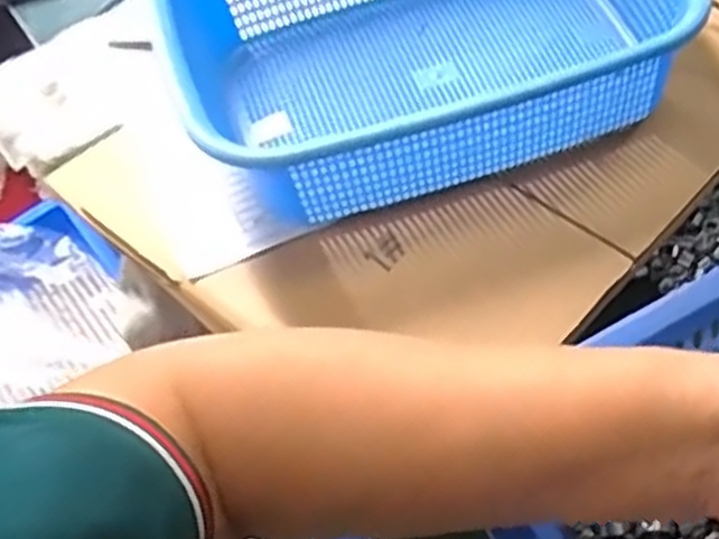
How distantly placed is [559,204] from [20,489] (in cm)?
31.8

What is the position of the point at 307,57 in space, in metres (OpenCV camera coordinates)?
(-0.026, -0.133, 0.589)

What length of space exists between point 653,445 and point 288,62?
0.398 meters

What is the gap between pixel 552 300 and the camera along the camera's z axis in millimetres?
443

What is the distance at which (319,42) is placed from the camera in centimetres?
59.1

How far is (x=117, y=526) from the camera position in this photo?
263 mm

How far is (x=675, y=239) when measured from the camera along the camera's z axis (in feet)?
1.651

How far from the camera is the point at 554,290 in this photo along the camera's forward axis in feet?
1.465

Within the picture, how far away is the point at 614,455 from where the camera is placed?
0.267m

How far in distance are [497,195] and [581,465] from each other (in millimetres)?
242

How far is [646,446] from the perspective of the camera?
26.3cm

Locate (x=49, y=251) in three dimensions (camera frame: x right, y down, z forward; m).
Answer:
(-0.361, -0.010, 1.143)

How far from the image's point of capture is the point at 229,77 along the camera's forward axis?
583 millimetres

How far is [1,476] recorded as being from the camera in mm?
265

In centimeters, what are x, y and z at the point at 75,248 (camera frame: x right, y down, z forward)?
(-32.3, -1.4, 111.4)
